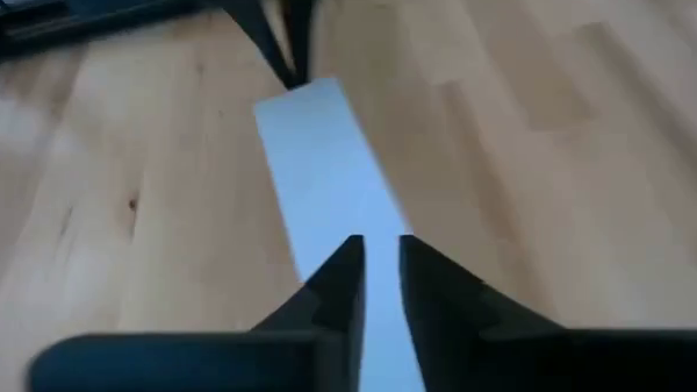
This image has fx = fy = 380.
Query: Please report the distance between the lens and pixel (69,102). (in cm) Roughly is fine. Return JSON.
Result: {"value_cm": 32}
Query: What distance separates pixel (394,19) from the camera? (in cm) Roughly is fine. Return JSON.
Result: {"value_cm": 30}
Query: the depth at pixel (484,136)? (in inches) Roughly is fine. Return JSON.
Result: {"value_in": 9}
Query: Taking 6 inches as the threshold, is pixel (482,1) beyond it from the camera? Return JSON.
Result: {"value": true}
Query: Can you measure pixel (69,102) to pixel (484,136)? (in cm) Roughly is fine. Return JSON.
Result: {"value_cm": 34}
